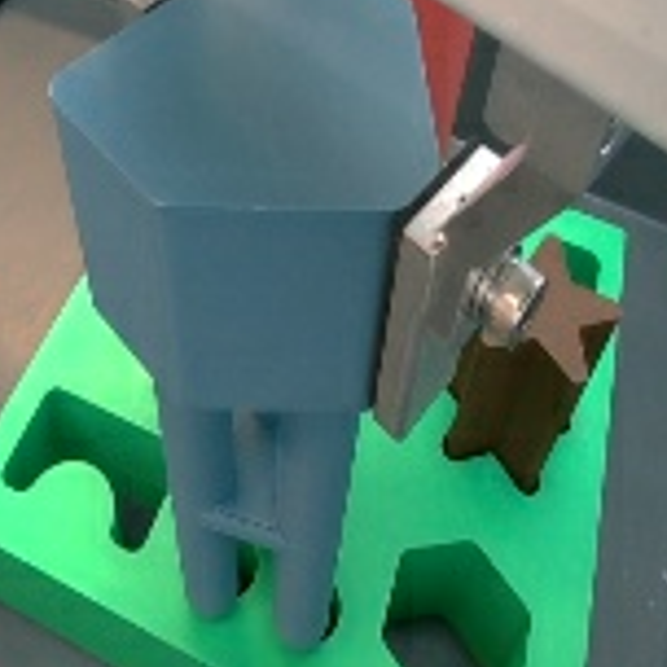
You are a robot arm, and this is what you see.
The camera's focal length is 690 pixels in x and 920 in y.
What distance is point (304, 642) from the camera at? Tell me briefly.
21.9cm or so.
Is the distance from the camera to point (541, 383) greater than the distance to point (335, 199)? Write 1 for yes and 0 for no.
1
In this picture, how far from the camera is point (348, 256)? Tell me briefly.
Close to 12.6cm.
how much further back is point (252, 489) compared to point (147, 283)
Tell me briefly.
Roughly 6.4cm farther from the camera.
